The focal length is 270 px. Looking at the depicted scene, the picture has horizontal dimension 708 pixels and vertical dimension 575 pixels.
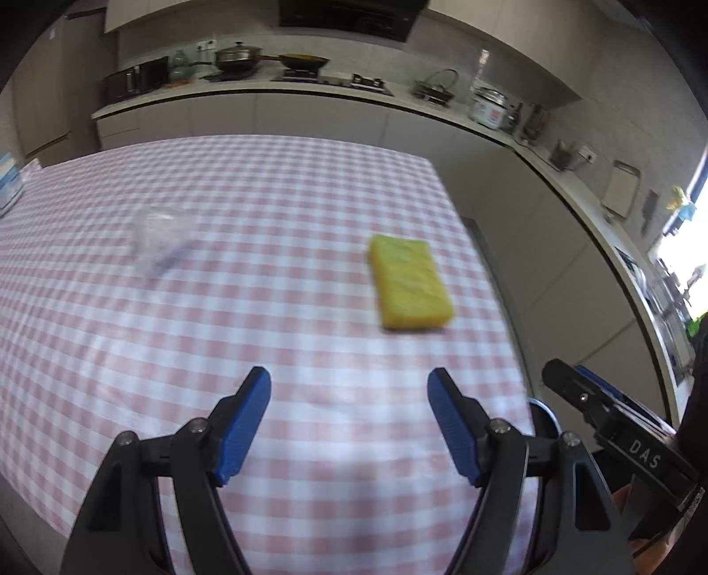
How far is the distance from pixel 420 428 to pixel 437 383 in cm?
10.3

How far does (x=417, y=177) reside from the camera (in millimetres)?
432

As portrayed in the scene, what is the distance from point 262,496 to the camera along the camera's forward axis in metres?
0.139

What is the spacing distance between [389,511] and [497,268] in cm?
180.8

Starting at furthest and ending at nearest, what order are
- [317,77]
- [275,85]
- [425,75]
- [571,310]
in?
1. [425,75]
2. [317,77]
3. [275,85]
4. [571,310]

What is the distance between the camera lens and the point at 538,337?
119.3 cm

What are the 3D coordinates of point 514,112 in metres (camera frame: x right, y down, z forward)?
(1.308, -1.466, 1.400)

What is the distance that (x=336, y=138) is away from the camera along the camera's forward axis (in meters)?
1.413

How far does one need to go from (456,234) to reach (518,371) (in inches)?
8.06

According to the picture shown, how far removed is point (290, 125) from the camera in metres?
1.324

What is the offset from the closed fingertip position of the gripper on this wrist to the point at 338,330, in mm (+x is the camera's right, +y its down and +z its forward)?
(-6, -10, 96)

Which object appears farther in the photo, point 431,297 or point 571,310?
point 571,310

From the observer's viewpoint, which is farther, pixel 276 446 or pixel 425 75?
pixel 425 75

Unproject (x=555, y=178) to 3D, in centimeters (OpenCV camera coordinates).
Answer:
(117.0, -68.8, 105.3)

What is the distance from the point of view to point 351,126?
1344 millimetres

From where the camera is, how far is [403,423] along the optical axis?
18.6cm

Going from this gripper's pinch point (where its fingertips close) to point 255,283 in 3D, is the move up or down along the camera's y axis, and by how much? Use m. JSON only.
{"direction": "up", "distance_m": 0.051}

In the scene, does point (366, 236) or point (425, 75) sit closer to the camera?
point (366, 236)

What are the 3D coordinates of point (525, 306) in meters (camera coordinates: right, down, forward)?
(1.040, 0.030, 1.320)

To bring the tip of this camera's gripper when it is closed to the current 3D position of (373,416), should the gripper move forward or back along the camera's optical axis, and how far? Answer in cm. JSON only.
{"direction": "forward", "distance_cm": 5.6}

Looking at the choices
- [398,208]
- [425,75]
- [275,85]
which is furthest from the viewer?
[425,75]

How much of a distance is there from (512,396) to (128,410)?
336mm

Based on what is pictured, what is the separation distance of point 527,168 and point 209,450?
1832 millimetres

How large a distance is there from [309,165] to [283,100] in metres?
1.243

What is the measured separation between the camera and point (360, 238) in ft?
0.988

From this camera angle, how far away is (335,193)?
34.9 cm

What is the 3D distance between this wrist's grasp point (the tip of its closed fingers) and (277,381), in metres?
0.082
